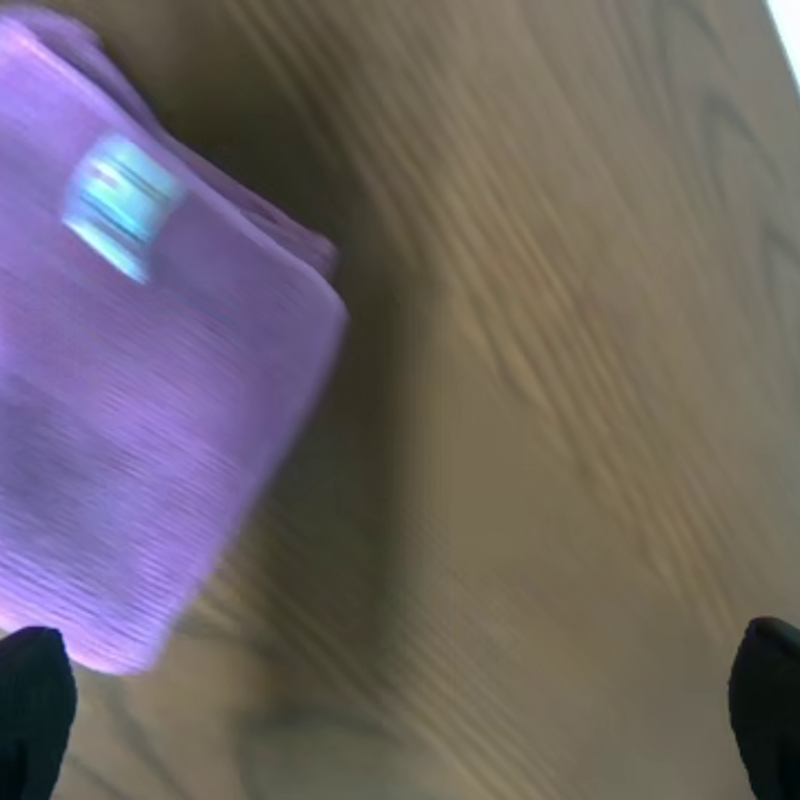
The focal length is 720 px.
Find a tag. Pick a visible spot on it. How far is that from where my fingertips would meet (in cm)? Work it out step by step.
Where the fingertips would meet: at (379, 657), depth: about 9.5 cm
Tag: at (123, 198), depth: about 19.1 cm
Ahead = object depth - fingertip depth = 19.1 - 9.5 = 9.6 cm
Right of the fingertips: about -6.9 cm
Down from the fingertips: about -8.8 cm
Total distance = sqrt(ahead^2 + right^2 + down^2) = sqrt(9.6^2 + (-6.9)^2 + (-8.8)^2) = 14.7 cm
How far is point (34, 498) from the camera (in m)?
0.188
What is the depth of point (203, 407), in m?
0.214
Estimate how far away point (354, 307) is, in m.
0.337
